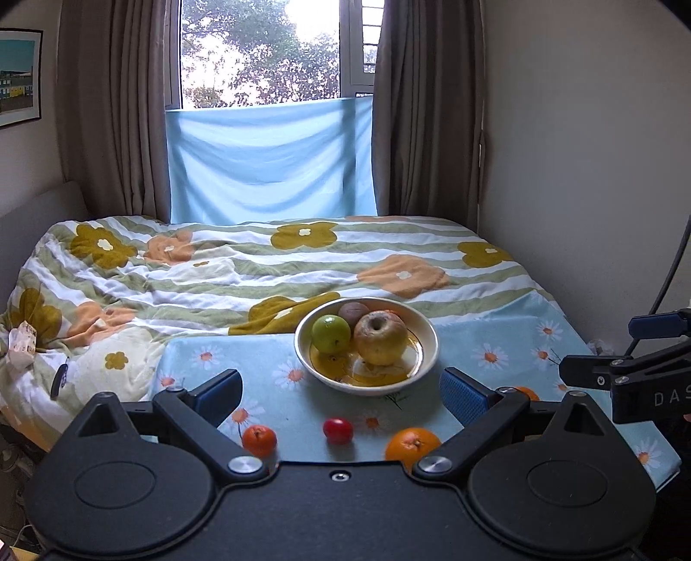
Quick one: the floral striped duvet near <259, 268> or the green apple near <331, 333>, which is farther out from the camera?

the floral striped duvet

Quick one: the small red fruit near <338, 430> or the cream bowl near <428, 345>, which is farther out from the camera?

the cream bowl

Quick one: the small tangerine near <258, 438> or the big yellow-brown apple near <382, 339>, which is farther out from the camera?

the big yellow-brown apple

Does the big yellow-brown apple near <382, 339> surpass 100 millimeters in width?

nope

